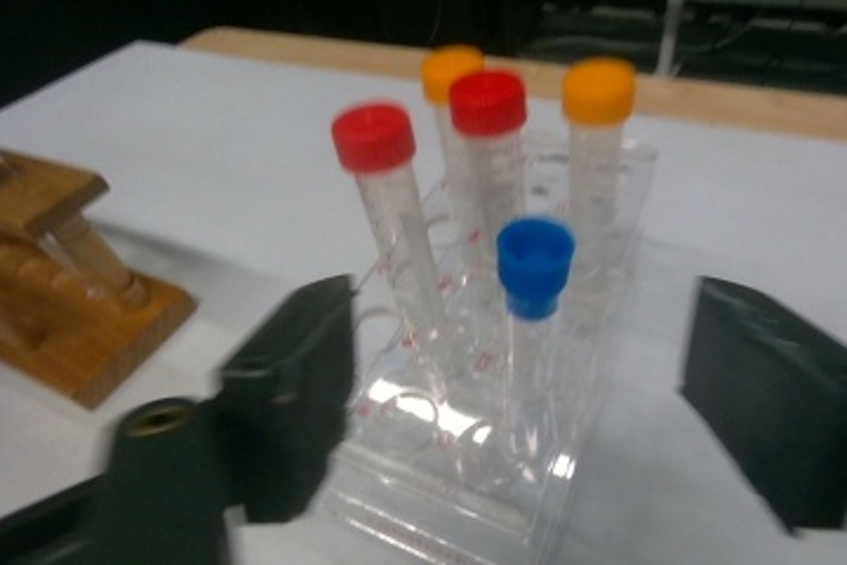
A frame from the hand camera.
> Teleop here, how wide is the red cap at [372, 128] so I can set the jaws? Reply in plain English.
The true width of the red cap at [372, 128] is 2cm.
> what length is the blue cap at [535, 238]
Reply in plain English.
At full length, the blue cap at [535, 238] measures close to 2cm.
